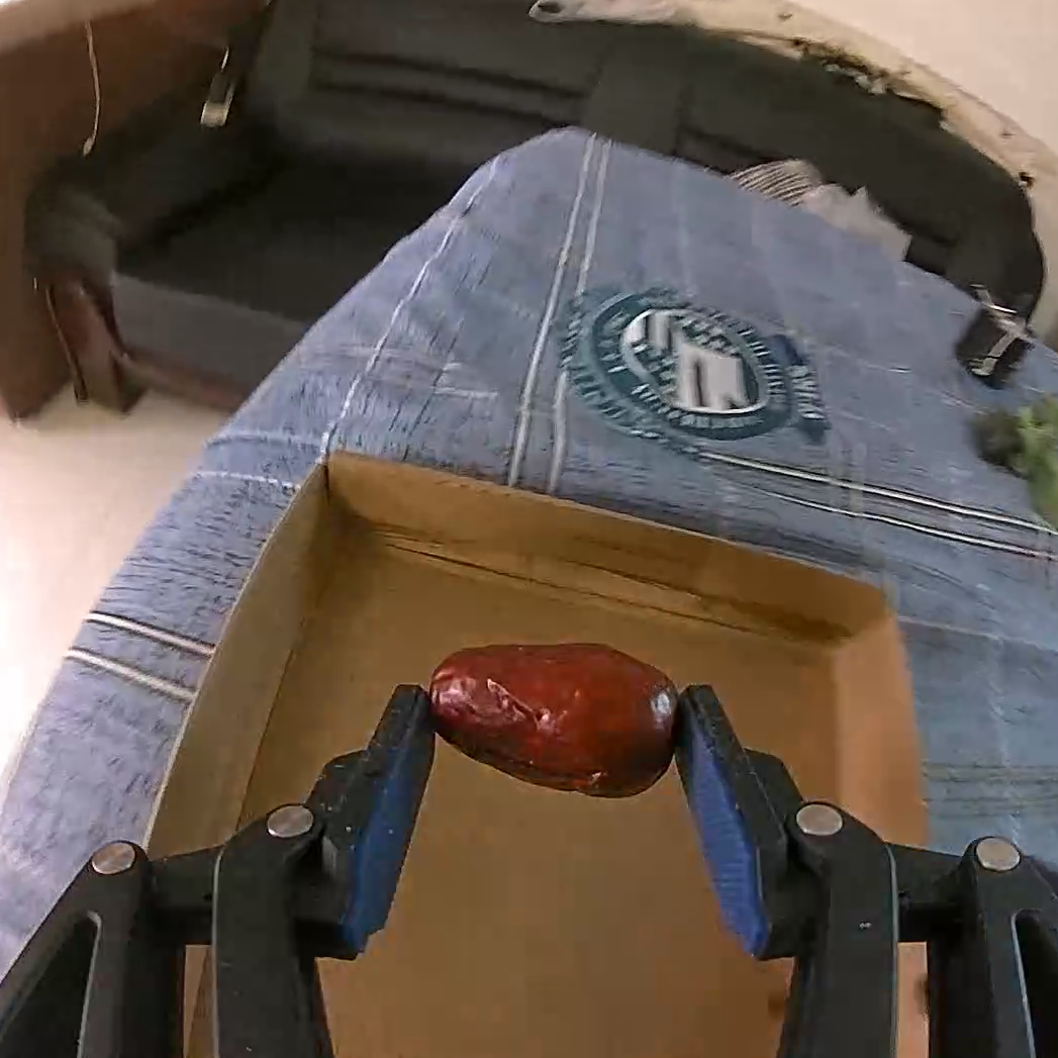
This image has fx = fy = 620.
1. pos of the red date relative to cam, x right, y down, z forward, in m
[0.000, 0.030, 0.102]
